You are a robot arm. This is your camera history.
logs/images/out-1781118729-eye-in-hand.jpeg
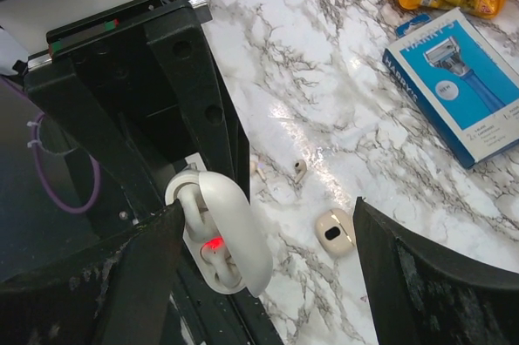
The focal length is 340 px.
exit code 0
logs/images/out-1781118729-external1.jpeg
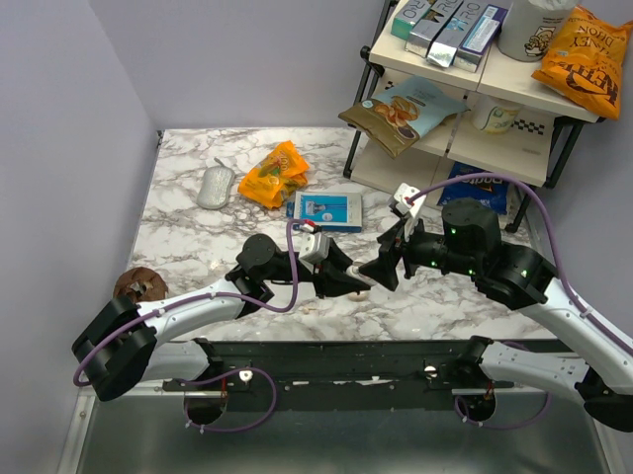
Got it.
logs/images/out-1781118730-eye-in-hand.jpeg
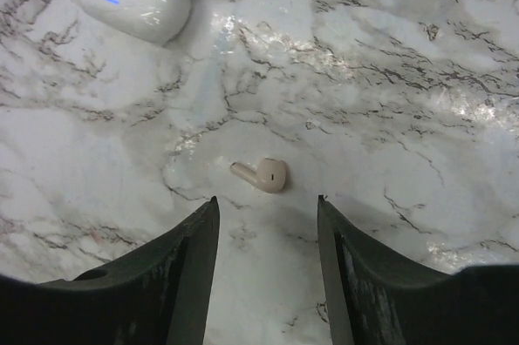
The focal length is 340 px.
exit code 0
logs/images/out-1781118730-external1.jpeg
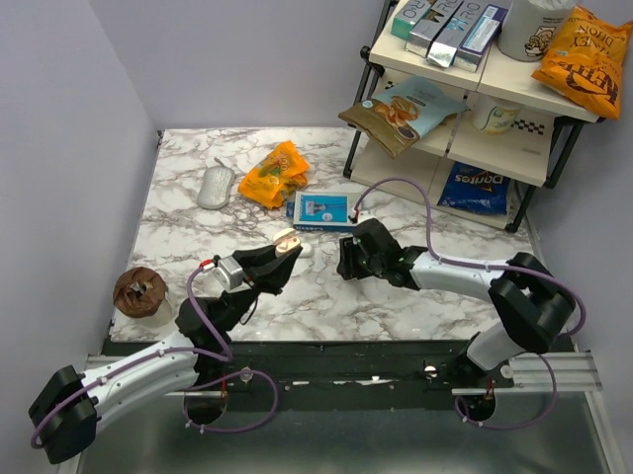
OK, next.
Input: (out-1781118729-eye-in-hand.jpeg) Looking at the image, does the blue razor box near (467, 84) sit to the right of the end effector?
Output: Yes
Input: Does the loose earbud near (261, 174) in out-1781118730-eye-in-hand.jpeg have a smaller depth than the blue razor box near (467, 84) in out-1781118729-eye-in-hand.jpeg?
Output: Yes
